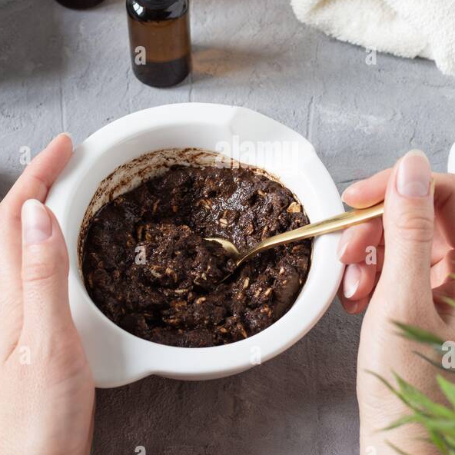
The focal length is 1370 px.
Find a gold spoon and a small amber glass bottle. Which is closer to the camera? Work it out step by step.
Gold spoon: pixel (299, 233), depth ≈ 61.4 cm
Small amber glass bottle: pixel (157, 20), depth ≈ 69.0 cm
Comparison: 61.4 < 69.0
Closer to the camera: gold spoon
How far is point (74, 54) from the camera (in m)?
0.74
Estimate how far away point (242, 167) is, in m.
0.65
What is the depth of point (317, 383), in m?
0.66
